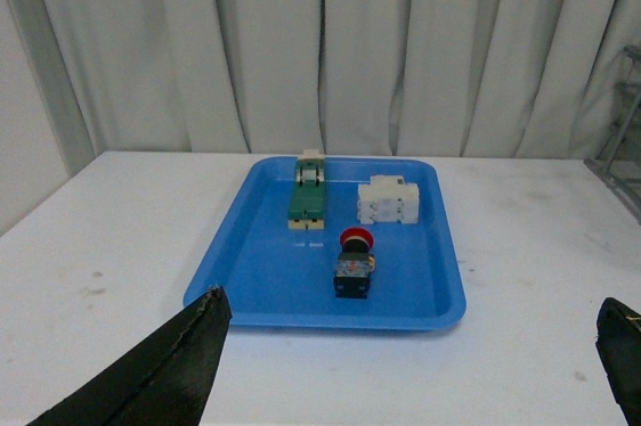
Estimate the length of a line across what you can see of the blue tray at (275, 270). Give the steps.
Physical size ≈ 26.1 cm
Edge pixels: (214, 239), (452, 246)
Size in the image = √((452 - 214)² + (246 - 239)²) = 238 px
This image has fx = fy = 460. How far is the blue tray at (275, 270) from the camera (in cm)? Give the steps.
Depth = focal length · physical size / size in the image = 460 · 26.1 / 238 = 50.4 cm
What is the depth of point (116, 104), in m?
0.696
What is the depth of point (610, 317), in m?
0.095
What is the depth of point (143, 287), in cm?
48.1
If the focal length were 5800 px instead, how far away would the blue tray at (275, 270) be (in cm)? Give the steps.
Depth = focal length · physical size / size in the image = 5800 · 26.1 / 238 = 636.1 cm
